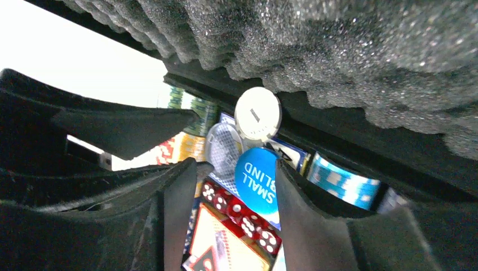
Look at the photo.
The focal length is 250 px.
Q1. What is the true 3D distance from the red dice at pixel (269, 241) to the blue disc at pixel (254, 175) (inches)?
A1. About 2.2 in.

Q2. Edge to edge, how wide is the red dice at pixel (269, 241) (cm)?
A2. Best guess: 1.9 cm.

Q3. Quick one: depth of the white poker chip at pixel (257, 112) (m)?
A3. The depth is 0.170 m.

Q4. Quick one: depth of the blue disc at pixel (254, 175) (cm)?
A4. Somewhere near 18.4 cm.

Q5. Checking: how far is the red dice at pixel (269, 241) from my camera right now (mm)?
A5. I'd say 192 mm.

